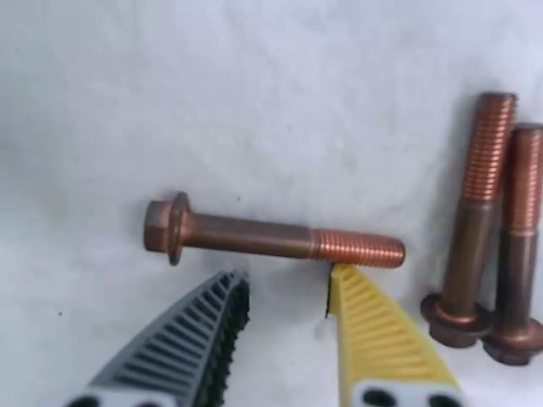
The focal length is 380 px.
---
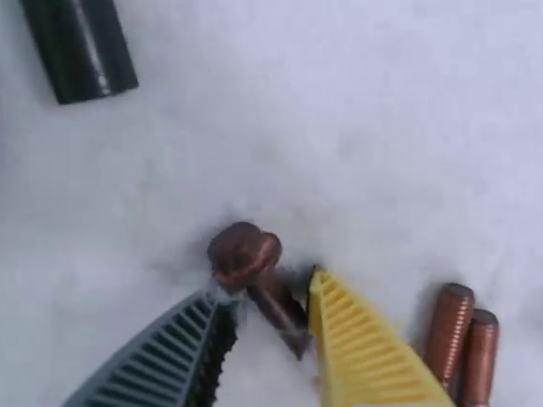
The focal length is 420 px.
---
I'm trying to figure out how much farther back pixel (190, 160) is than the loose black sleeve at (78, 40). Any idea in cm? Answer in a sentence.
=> My estimate is 2.6 centimeters.
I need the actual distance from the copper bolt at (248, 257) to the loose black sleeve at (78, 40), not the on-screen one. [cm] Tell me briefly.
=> 6.3 centimeters
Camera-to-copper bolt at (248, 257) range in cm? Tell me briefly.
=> Depth: 11.0 centimeters.
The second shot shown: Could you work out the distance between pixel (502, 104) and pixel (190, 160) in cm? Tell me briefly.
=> Around 8.7 centimeters.
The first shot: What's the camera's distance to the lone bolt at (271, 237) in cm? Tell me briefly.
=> Roughly 11.4 centimeters.
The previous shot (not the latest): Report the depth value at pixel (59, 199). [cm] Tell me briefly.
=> Looks like 11.6 centimeters.
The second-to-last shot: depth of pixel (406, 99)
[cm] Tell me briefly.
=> Looks like 10.6 centimeters.
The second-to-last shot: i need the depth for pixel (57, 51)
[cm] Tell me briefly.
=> Around 10.0 centimeters.
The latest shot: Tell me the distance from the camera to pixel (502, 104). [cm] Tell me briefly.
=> 11.9 centimeters, roughly.
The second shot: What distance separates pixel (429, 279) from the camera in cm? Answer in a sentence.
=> Pixel (429, 279) sits about 13.1 centimeters away.
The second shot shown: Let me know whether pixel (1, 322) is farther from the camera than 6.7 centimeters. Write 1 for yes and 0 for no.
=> 1
